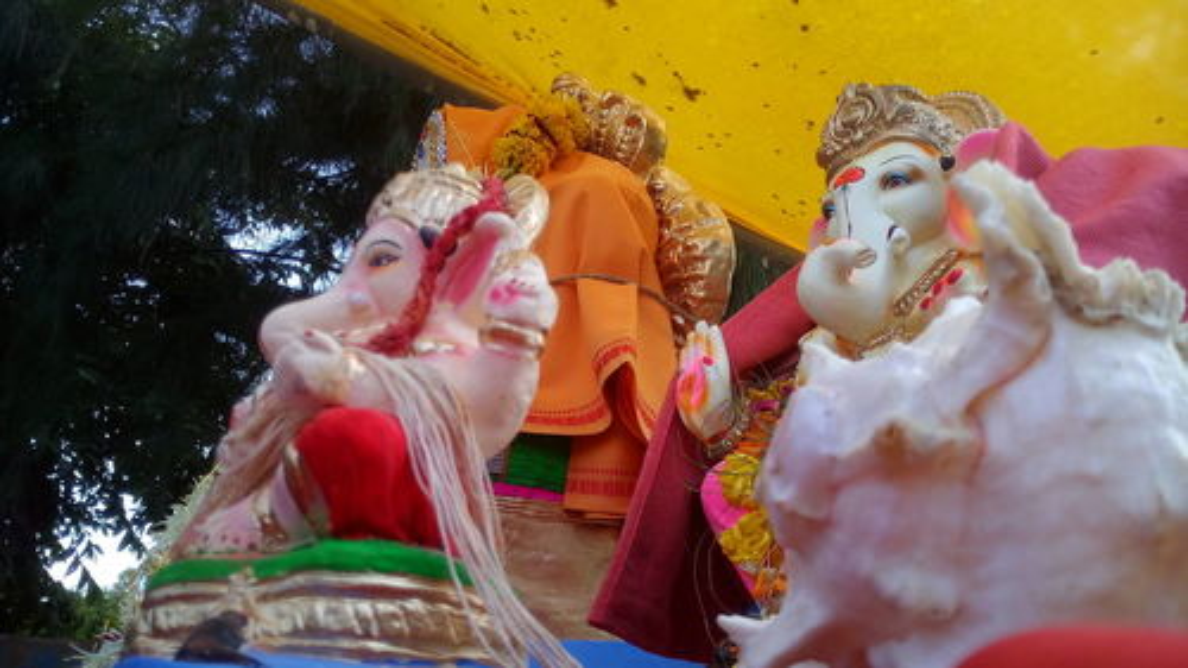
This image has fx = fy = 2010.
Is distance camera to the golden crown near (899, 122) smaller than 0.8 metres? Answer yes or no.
No.
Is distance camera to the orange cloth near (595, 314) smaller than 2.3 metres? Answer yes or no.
Yes.
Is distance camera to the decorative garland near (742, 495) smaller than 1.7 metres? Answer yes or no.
Yes.
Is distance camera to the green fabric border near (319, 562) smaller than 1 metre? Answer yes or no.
Yes.
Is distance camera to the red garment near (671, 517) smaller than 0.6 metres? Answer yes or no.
No.
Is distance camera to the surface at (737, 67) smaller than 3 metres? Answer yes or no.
Yes.
